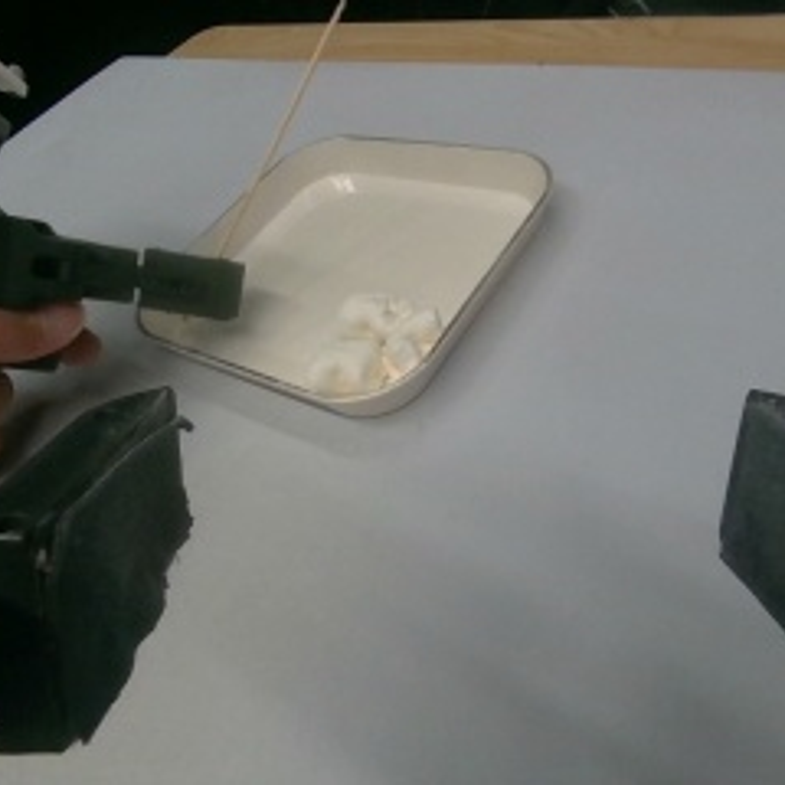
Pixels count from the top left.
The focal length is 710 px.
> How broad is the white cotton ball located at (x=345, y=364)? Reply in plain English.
The span of the white cotton ball located at (x=345, y=364) from edge to edge is 26 mm.
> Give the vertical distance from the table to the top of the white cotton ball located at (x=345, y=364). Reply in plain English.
The top of the white cotton ball located at (x=345, y=364) is 18 mm above the table.
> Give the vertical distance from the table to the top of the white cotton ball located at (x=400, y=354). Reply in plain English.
The top of the white cotton ball located at (x=400, y=354) is 21 mm above the table.
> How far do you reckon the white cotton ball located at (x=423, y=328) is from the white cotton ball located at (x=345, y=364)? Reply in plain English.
The direct distance between the white cotton ball located at (x=423, y=328) and the white cotton ball located at (x=345, y=364) works out to 31 mm.
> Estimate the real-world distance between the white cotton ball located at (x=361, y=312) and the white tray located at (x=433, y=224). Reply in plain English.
distance from the white cotton ball located at (x=361, y=312) to the white tray located at (x=433, y=224) is roughly 75 mm
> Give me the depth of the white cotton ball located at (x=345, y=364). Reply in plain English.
The range from the camera to the white cotton ball located at (x=345, y=364) is 256 mm.
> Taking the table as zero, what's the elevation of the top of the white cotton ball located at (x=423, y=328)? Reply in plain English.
Measured up from the table, the highest point of the white cotton ball located at (x=423, y=328) is at 21 mm.
